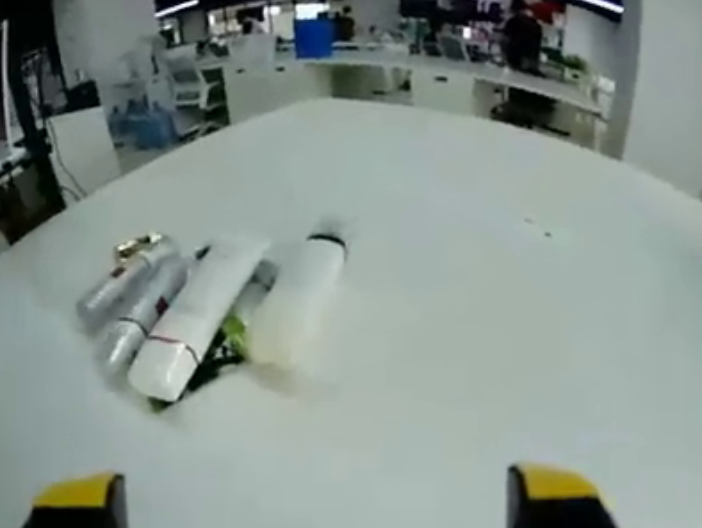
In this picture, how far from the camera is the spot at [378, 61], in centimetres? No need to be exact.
About 225 cm.

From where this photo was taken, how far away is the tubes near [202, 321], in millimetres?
About 253 mm from the camera.

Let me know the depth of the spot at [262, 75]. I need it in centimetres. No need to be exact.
The spot at [262, 75] sits about 252 cm away.

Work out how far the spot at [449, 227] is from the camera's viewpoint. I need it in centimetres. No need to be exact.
Maybe 42 cm.

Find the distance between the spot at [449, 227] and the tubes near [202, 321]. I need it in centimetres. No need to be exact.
approx 29 cm

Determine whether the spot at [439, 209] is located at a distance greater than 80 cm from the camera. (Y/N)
N

